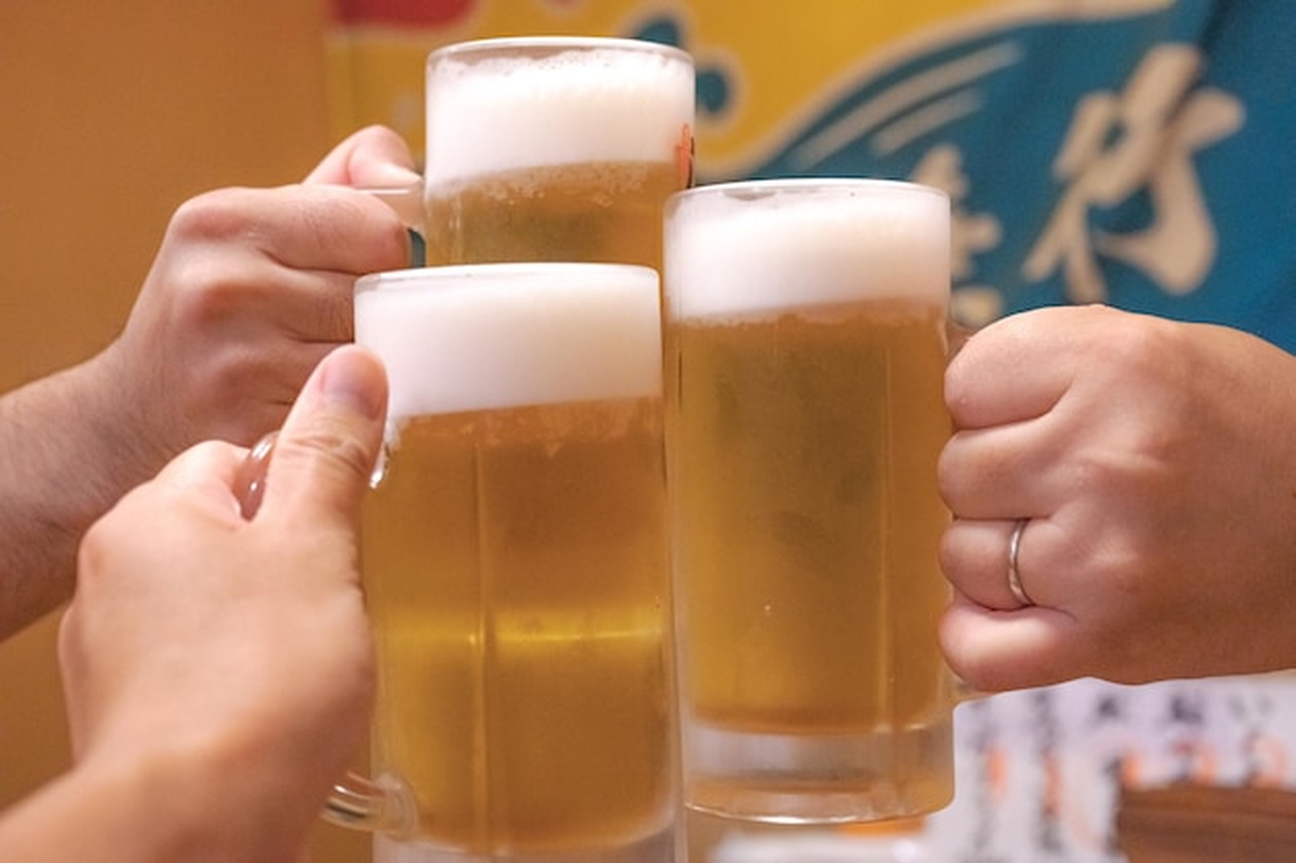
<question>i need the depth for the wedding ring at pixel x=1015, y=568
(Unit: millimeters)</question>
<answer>The depth is 526 millimeters.</answer>
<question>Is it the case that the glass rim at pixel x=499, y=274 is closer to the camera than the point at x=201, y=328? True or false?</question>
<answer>True.</answer>
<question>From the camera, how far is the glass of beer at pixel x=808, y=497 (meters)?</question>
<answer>About 0.508 meters.</answer>
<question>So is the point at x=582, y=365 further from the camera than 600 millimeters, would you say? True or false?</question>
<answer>False.</answer>
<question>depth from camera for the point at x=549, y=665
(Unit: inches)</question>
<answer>That's 19.0 inches.</answer>
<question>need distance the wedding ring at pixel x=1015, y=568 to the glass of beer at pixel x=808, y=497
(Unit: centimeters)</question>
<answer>Around 5.8 centimeters.</answer>
